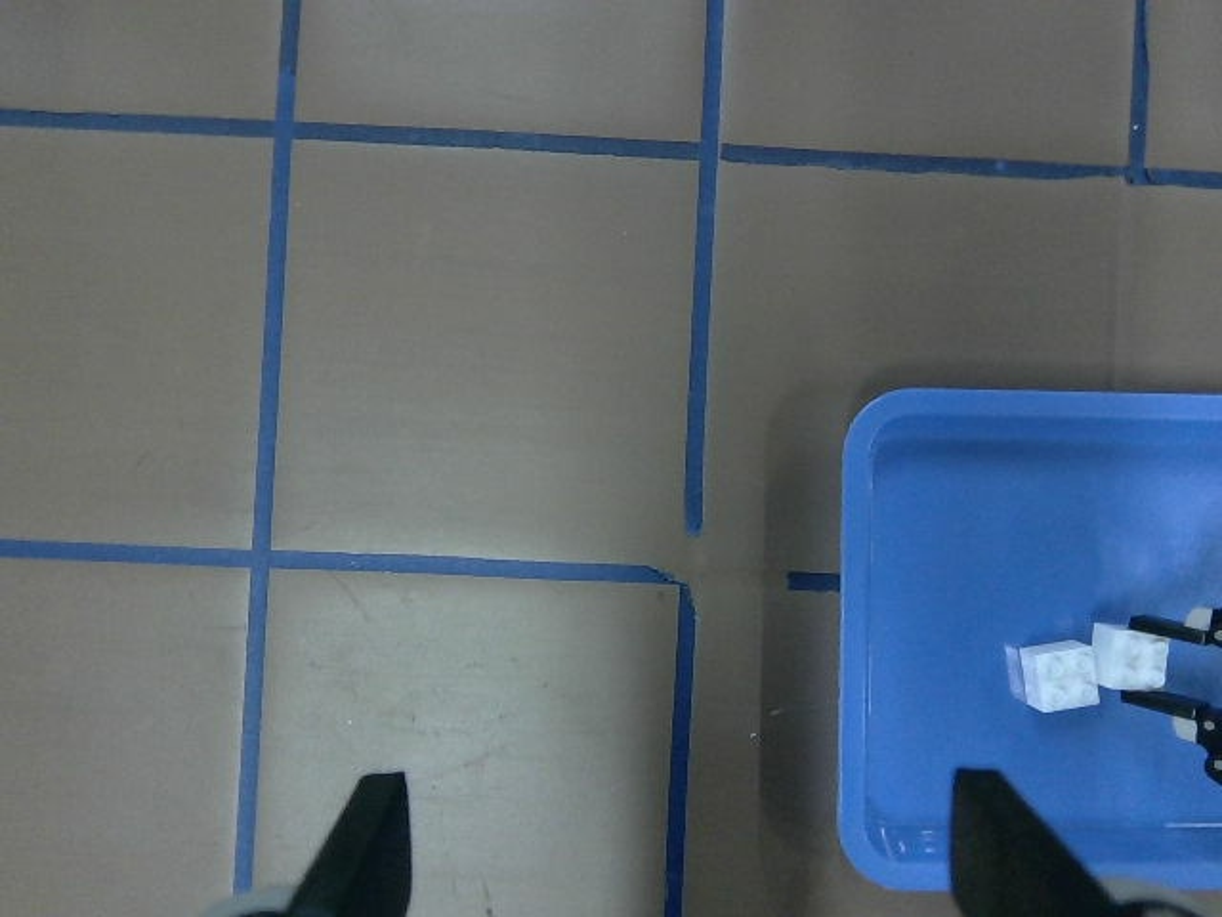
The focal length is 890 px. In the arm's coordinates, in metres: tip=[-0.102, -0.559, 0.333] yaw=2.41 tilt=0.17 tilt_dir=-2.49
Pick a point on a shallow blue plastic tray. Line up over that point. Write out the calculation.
Shallow blue plastic tray: pixel (1016, 516)
Where the gripper would land: (626, 595)
Offset right in the image ~ 0.223 m
Offset up in the image ~ 0.039 m
Image right, in the arm's axes = (cos(yaw), sin(yaw)) = (cos(2.41), sin(2.41)) = (-0.744, 0.668)
Image up, in the arm's axes = (-sin(yaw), cos(yaw)) = (-0.668, -0.744)
Move = offset right * image right + offset up * image up = 0.223 * (-0.744, 0.668) + 0.039 * (-0.668, -0.744) = (-0.192, 0.120) m
New position = tip + move = (-0.102, -0.559) + (-0.192, 0.120) = (-0.294, -0.439) m
Length of the move = sqrt((-0.192)**2 + 0.120**2) = 0.226 m
Lined up to begin with (within 0.02 m)? 0.226 >= 0.02, so no
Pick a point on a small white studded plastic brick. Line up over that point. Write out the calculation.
Small white studded plastic brick: pixel (1131, 658)
Where the gripper would land: (626, 595)
Offset right in the image ~ 0.273 m
Offset up in the image ~ -0.038 m
Image right, in the arm's axes = (cos(yaw), sin(yaw)) = (cos(2.41), sin(2.41)) = (-0.744, 0.668)
Image up, in the arm's axes = (-sin(yaw), cos(yaw)) = (-0.668, -0.744)
Move = offset right * image right + offset up * image up = 0.273 * (-0.744, 0.668) + (-0.038) * (-0.668, -0.744) = (-0.178, 0.211) m
New position = tip + move = (-0.102, -0.559) + (-0.178, 0.211) = (-0.280, -0.348) m
Length of the move = sqrt((-0.178)**2 + 0.211**2) = 0.276 m
Lined up to begin with (within 0.02 m)? 0.276 >= 0.02, so no
